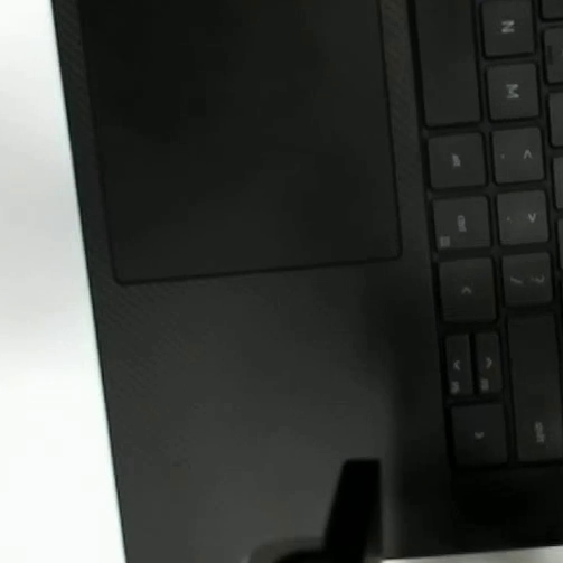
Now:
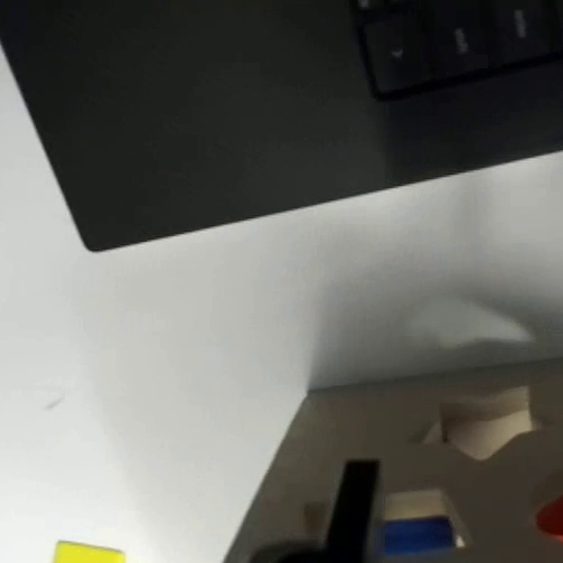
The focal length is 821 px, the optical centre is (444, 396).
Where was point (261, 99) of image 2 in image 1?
[341, 457]
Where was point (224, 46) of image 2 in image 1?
[316, 407]
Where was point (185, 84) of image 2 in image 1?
[270, 435]
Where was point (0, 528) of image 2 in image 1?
out of view
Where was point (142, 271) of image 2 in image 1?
out of view
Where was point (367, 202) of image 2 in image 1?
[420, 559]
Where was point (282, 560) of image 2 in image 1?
on the gripper
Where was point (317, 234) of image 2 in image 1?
out of view
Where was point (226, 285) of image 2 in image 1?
out of view
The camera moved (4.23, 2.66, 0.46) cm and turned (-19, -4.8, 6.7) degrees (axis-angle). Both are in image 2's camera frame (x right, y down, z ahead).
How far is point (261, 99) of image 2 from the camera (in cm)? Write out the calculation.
Match in image 1: (341, 457)
Lens distortion: small
With the camera's turn undone = (341, 457) rotated by (19, 4.8, -6.7) degrees = (400, 189)
Shift in x = 400 - 261 = 139 px
Pixels from centre = 400 - 444 = -44 px
Depth = (focal length * move right - pixels from centre * move ahead) / shift = (821 * 4.23 - (-44) * 0.46) / 139 = (3472.83 - (-20.24)) / 139 = 3493.07 / 139 = 25.1 cm
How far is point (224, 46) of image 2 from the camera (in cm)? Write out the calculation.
Match in image 1: (316, 407)
Lens distortion: small
With the camera's turn undone = (316, 407) rotated by (19, 4.8, -6.7) degrees = (367, 139)
Shift in x = 367 - 224 = 143 px
Pixels from centre = 367 - 444 = -77 px
Depth = (focal length * move right - pixels from centre * move ahead) / shift = (821 * 4.23 - (-77) * 0.46) / 143 = (3472.83 - (-35.42)) / 143 = 3508.25 / 143 = 24.5 cm
